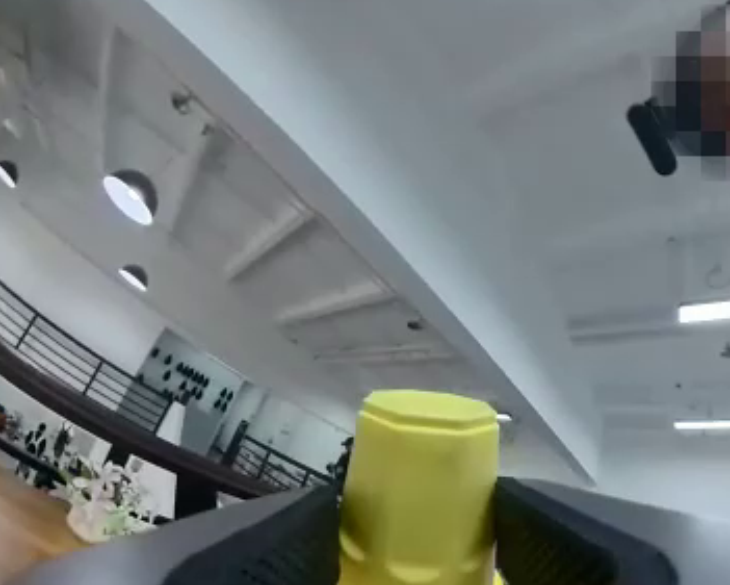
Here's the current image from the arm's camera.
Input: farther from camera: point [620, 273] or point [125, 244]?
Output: Point [125, 244] is the more distant one.
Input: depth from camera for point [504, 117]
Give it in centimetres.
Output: It's roughly 213 cm from the lens.
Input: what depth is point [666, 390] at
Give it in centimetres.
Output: Point [666, 390] sits about 318 cm away.
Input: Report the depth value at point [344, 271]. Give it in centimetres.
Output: About 472 cm from the camera.
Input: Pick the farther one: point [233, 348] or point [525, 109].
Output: The farther one is point [233, 348].
